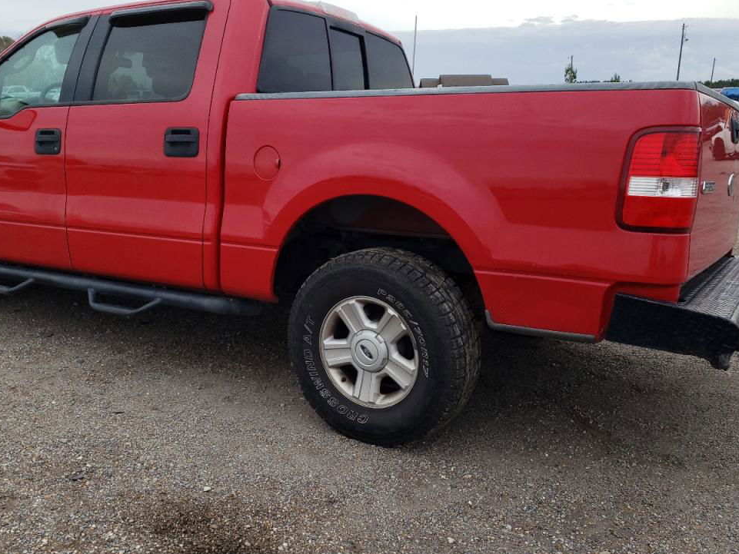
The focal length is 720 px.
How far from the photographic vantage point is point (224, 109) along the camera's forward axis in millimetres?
3248

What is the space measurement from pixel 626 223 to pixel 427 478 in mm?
1232

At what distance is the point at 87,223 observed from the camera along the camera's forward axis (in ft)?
12.1

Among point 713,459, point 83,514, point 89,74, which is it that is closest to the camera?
point 83,514

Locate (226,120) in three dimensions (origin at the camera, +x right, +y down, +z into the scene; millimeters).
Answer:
(-657, -720, 3245)

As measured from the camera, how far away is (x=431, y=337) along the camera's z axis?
9.27ft

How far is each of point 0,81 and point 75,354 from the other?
5.59 feet

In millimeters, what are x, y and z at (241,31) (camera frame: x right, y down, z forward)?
(-610, -1165, 3357)

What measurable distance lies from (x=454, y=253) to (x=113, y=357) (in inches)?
83.2

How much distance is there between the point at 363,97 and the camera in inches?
114

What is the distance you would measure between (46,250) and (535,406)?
278cm

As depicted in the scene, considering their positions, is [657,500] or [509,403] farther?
[509,403]

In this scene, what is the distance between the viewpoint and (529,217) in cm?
264

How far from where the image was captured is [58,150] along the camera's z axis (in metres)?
3.75

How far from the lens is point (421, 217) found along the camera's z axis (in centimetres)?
319

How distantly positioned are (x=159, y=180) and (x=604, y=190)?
6.71ft

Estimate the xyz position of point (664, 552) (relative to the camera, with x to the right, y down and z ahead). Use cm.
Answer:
(98, 92, 246)

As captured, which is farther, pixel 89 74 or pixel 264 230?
pixel 89 74

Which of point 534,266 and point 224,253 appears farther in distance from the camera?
point 224,253

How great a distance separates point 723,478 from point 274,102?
7.92 ft

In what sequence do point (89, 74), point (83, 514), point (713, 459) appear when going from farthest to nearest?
point (89, 74) → point (713, 459) → point (83, 514)

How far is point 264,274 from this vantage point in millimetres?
3259

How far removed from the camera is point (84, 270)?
3838 mm
